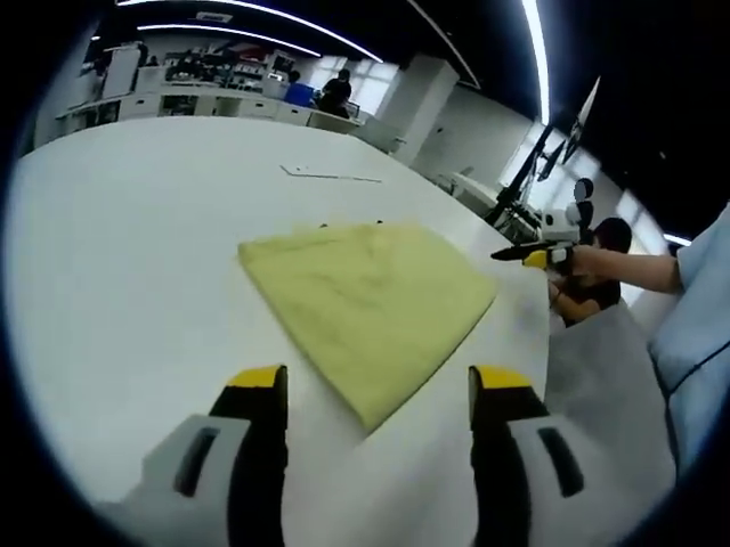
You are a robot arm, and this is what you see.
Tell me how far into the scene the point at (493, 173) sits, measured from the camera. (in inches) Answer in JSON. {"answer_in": 160.6}
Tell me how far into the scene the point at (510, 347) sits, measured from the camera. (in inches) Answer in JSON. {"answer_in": 11.5}
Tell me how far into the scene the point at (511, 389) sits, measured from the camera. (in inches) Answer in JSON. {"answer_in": 3.2}
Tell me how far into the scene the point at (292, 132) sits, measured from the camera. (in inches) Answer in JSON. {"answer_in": 29.2}
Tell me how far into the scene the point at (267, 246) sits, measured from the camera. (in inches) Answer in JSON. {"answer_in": 9.5}
